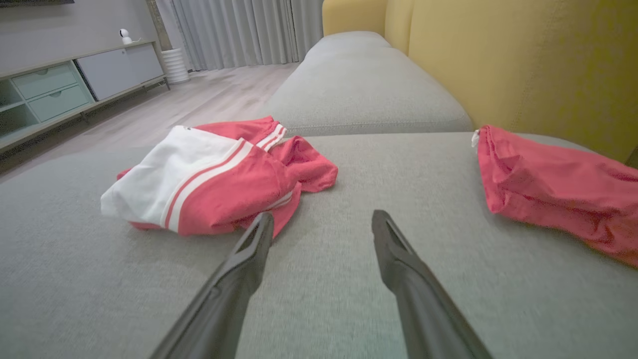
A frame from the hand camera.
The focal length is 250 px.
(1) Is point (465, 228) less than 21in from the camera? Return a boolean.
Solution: true
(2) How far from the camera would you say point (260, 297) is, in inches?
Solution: approximately 7.3in
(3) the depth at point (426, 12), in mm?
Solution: approximately 1018mm
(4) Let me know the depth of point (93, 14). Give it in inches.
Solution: approximately 83.4in
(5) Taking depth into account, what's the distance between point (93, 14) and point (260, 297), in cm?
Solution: approximately 333.1cm
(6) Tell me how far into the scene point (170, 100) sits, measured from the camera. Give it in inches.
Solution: approximately 90.4in
